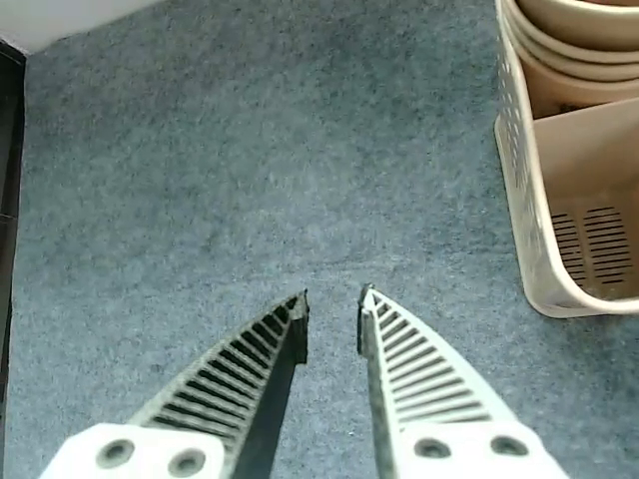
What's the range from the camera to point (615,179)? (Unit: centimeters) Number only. 26.1
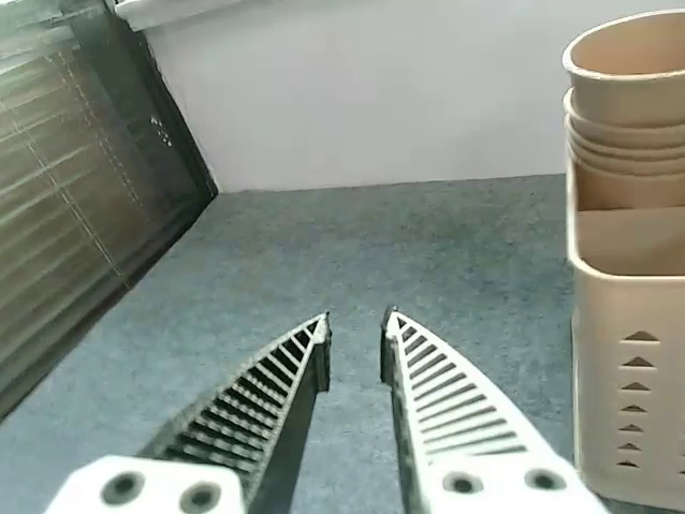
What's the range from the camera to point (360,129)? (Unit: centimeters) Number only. 57.5
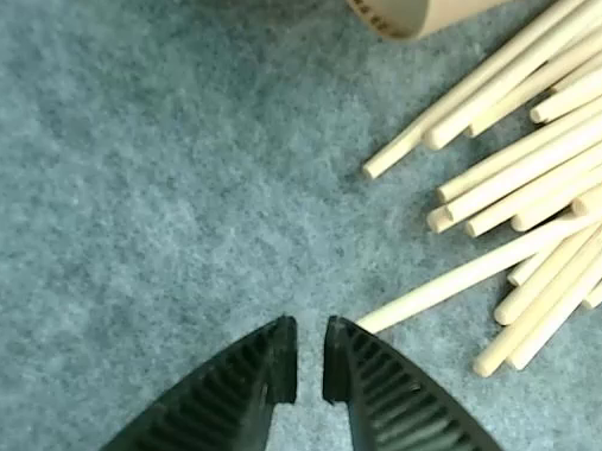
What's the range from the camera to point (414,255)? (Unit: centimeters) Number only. 14.1
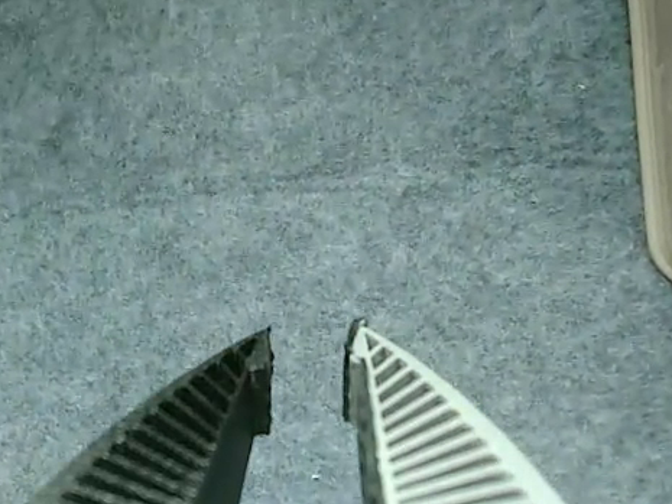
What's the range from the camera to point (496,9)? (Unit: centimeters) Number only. 24.7
